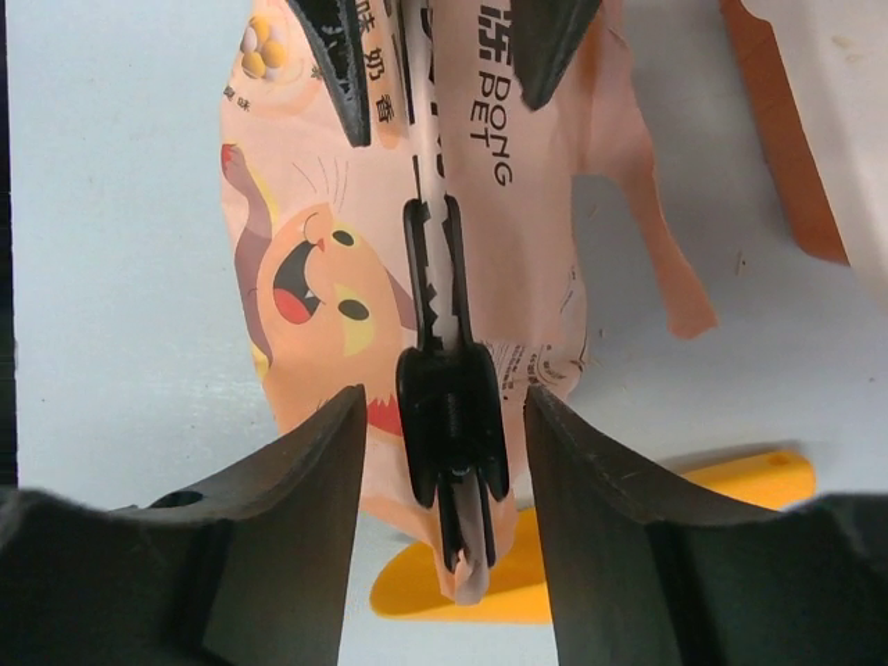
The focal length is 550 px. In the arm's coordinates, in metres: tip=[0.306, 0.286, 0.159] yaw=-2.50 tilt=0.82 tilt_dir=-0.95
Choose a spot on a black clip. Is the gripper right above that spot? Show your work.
Black clip: pixel (448, 389)
Where the gripper would land: (445, 398)
Offset right in the picture: about 0.001 m
Offset up in the picture: about 0.006 m
Picture right, in the arm's axes = (cos(yaw), sin(yaw)) = (cos(-2.50), sin(-2.50)) = (-0.801, -0.598)
Picture up, in the arm's axes = (-sin(yaw), cos(yaw)) = (0.598, -0.801)
Move = offset right * picture right + offset up * picture up = 0.001 * (-0.801, -0.598) + 0.006 * (0.598, -0.801) = (0.003, -0.005) m
Goal = tip + move = (0.306, 0.286) + (0.003, -0.005) = (0.309, 0.281) m
Length of the move = sqrt(0.003^2 + (-0.005)^2) = 0.006 m
Lined up (within 0.02 m)? 0.006 < 0.02, so yes
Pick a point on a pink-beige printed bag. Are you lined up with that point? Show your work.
Pink-beige printed bag: pixel (312, 204)
Where the gripper would land: (445, 398)
Offset right in the picture: about -0.042 m
Offset up in the picture: about 0.059 m
Picture right, in the arm's axes = (cos(yaw), sin(yaw)) = (cos(-2.50), sin(-2.50)) = (-0.801, -0.598)
Picture up, in the arm's axes = (-sin(yaw), cos(yaw)) = (0.598, -0.801)
Move = offset right * picture right + offset up * picture up = -0.042 * (-0.801, -0.598) + 0.059 * (0.598, -0.801) = (0.069, -0.022) m
Goal = tip + move = (0.306, 0.286) + (0.069, -0.022) = (0.375, 0.264) m
Length of the move = sqrt(0.069^2 + (-0.022)^2) = 0.072 m
Lined up (within 0.02 m)? 0.072 >= 0.02, so no
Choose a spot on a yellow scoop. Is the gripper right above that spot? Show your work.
Yellow scoop: pixel (769, 479)
Where the gripper would land: (445, 398)
Offset right in the picture: about 0.161 m
Offset up in the picture: about -0.063 m
Picture right, in the arm's axes = (cos(yaw), sin(yaw)) = (cos(-2.50), sin(-2.50)) = (-0.801, -0.598)
Picture up, in the arm's axes = (-sin(yaw), cos(yaw)) = (0.598, -0.801)
Move = offset right * picture right + offset up * picture up = 0.161 * (-0.801, -0.598) + (-0.063) * (0.598, -0.801) = (-0.167, -0.046) m
Goal = tip + move = (0.306, 0.286) + (-0.167, -0.046) = (0.139, 0.240) m
Length of the move = sqrt((-0.167)^2 + (-0.046)^2) = 0.173 m
Lined up (within 0.02 m)? 0.173 >= 0.02, so no
